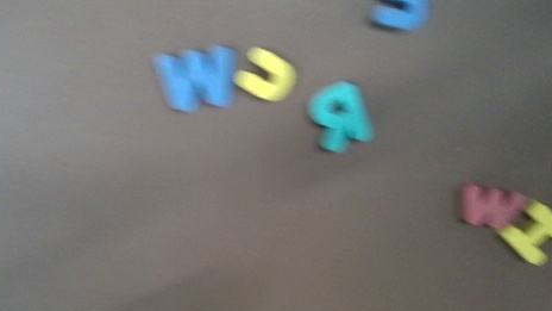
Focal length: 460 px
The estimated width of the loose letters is 2.7 cm.
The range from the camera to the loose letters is 25.9 cm.
